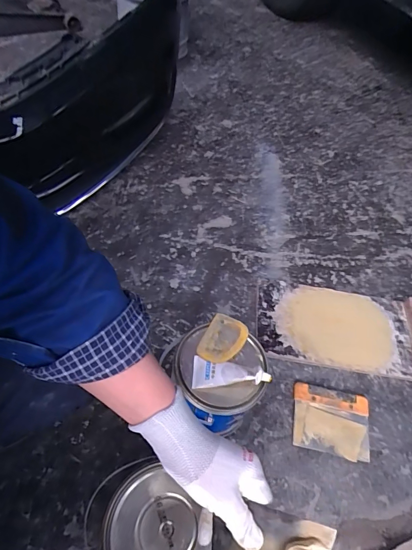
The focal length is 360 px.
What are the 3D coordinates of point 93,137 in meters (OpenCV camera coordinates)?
(-0.337, -0.409, 1.082)

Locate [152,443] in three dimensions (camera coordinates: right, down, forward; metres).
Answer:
(-0.053, 0.168, 0.361)

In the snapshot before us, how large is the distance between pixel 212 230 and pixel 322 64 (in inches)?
53.99

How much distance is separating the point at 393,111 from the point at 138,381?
172.2 cm

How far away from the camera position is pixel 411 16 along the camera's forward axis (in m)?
1.502

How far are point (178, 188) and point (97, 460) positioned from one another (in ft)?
2.433

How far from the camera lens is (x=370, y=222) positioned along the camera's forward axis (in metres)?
1.110

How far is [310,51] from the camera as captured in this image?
74.08 inches

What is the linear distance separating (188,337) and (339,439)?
1.196ft

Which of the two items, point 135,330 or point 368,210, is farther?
point 368,210

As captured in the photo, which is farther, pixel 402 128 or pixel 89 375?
pixel 402 128

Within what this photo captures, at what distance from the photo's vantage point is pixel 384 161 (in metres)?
1.324

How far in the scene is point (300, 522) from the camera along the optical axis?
0.330 meters

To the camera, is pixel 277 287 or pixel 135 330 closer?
pixel 135 330

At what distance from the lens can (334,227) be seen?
1073 mm

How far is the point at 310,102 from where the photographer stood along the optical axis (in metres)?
1.566

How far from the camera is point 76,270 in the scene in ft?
1.106

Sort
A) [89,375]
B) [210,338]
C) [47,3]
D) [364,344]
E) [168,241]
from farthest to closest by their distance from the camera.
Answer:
[47,3] → [168,241] → [364,344] → [210,338] → [89,375]

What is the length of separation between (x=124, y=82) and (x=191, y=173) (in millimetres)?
315

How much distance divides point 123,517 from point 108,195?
790 mm

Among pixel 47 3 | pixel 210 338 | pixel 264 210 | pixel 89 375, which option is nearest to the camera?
pixel 89 375

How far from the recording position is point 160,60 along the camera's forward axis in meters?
1.020

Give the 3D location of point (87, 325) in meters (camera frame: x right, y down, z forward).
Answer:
(-0.109, 0.046, 0.335)
